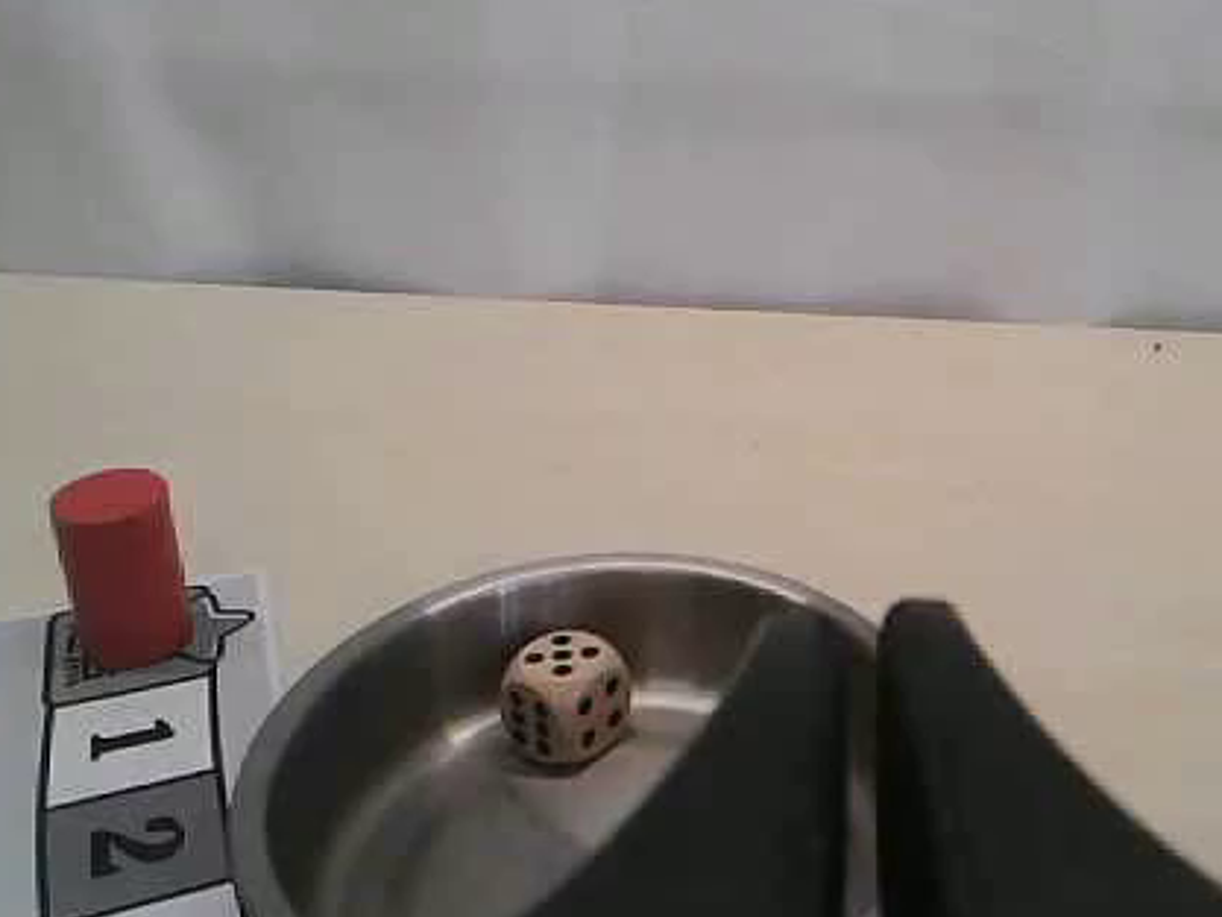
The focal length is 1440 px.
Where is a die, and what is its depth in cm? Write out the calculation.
Location: (567, 695)
Edge pixels: (504, 730), (629, 668)
Span in the image = sqrt((629 - 504)^2 + (730 - 668)^2) = 140 px
Actual span: about 4.1 cm
Depth = focal length * actual span / span in the image = 1440 * 4.1 / 140 = 42.2 cm
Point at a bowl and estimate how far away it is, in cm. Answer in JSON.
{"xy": [361, 824], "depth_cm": 39.5}
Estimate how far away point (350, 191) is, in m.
0.73
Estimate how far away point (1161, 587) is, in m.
0.53
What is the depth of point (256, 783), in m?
0.35
